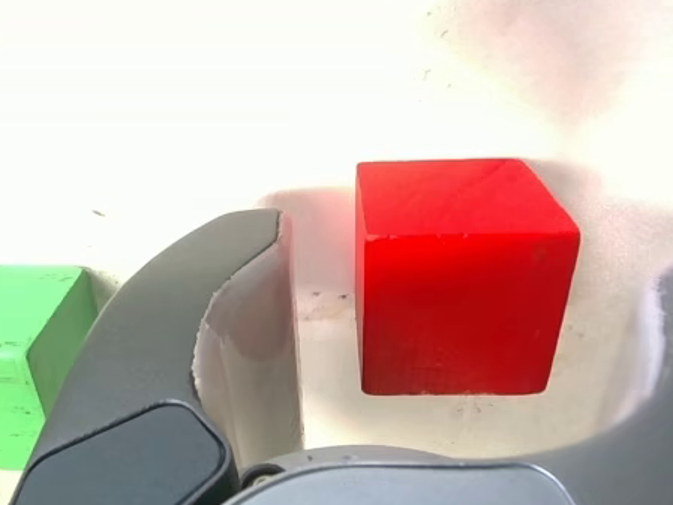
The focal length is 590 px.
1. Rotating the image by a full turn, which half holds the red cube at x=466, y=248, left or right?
right
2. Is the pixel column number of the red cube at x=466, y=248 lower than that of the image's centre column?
no
